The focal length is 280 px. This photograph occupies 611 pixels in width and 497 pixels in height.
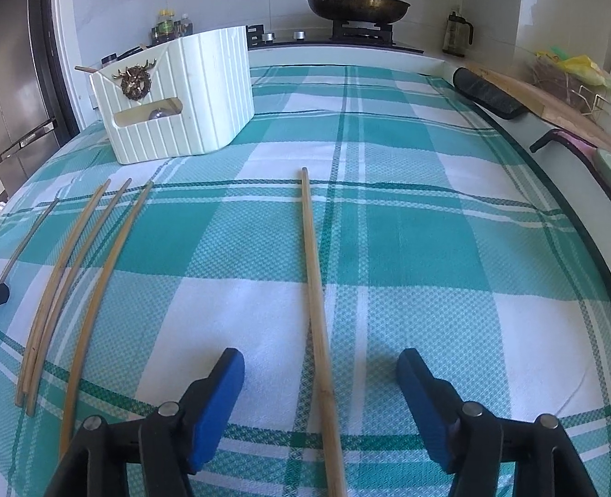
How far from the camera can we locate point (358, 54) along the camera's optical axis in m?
0.537

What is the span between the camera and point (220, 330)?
5.11 inches

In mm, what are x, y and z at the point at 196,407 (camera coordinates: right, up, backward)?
(-34, -47, -71)

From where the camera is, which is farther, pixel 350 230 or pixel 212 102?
pixel 212 102

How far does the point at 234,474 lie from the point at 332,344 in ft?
0.238

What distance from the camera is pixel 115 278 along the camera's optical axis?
0.156 meters

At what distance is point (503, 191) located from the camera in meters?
0.203

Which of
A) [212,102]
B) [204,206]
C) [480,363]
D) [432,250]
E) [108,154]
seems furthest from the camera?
[108,154]

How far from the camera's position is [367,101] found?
1.211 ft

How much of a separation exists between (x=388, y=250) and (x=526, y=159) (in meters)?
0.240

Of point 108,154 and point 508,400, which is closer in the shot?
point 508,400

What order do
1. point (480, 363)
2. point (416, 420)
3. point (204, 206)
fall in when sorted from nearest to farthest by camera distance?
point (416, 420)
point (480, 363)
point (204, 206)

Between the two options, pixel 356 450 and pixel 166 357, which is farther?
pixel 166 357

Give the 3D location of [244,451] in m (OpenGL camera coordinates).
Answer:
(-0.026, -0.080, -0.089)

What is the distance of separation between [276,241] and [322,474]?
127 millimetres

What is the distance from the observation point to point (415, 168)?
0.227 metres

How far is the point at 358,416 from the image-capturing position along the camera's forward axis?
98mm

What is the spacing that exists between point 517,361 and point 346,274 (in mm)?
105

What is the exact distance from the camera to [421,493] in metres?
0.071

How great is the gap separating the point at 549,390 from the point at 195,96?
335 millimetres

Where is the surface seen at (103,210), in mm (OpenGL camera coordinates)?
(-190, 41, -216)

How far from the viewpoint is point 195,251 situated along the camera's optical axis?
16.9 centimetres

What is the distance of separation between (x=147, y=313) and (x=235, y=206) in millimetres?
96
